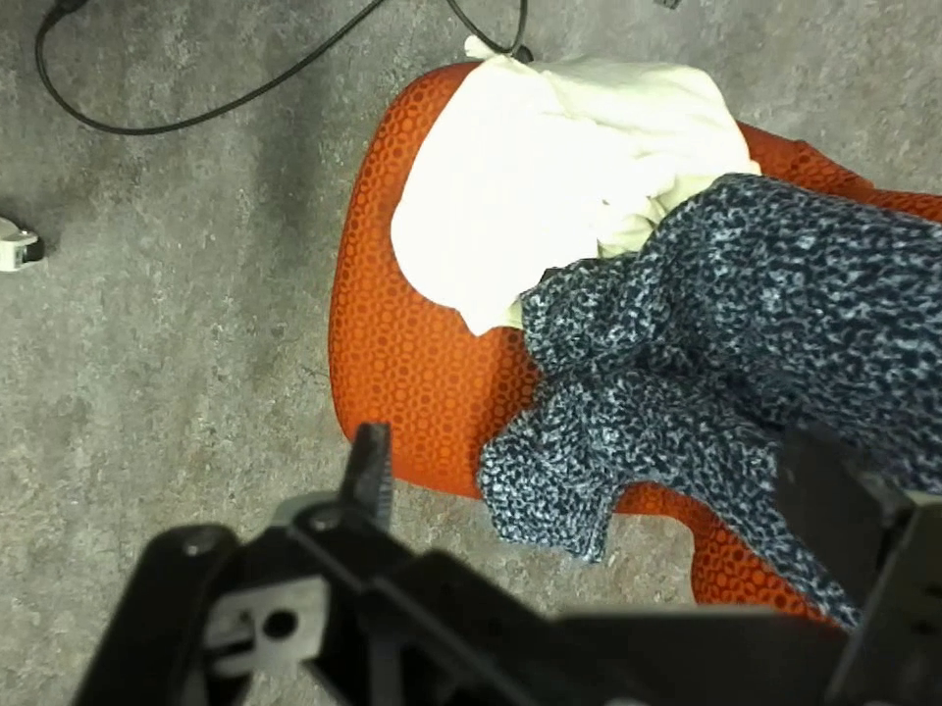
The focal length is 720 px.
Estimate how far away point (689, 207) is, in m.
0.61
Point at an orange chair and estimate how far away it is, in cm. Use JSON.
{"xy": [420, 411], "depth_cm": 86.4}
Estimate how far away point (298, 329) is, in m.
1.29
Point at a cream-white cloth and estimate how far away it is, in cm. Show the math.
Pixel: (538, 185)
Opposite edges: (392, 247), (676, 64)
Size in pixels = √((676 - 392)² + (247 - 64)²) = 338 px
Actual size ≈ 34.4 cm
Distance from the camera = focal length · actual size / size in pixels = 720 · 34.4 / 338 = 73.3 cm
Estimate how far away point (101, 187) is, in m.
1.16
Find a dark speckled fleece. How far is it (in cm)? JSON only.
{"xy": [872, 334], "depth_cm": 47.8}
